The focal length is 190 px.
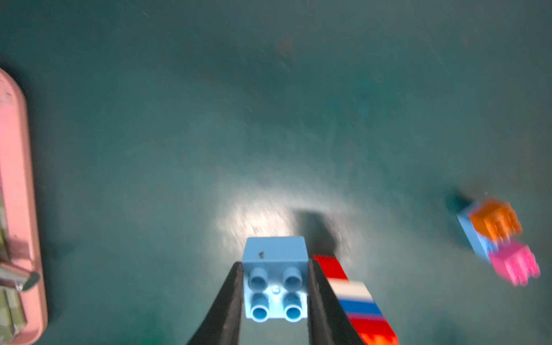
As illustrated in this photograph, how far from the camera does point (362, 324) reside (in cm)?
16.4

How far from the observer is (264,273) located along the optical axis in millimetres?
86

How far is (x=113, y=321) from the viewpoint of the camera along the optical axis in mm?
250

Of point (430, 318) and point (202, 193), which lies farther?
point (430, 318)

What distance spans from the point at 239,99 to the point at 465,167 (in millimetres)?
278

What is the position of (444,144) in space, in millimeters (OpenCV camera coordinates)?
(200, -26, 226)

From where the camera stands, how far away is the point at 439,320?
0.919 ft

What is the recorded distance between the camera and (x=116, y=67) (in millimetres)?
191

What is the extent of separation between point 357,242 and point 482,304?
22.0cm

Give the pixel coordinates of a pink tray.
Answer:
(17, 178)

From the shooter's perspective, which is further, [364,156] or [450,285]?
[450,285]

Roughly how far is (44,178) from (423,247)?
1.494 feet

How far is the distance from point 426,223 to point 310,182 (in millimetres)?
161

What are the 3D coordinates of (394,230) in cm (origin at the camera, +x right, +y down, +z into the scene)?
(15.3, 7.4, 24.5)

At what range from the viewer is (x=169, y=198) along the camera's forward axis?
221 mm

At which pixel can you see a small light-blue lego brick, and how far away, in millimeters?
[275,286], 89 millimeters

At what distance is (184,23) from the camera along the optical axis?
0.613 feet

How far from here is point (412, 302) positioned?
271 mm
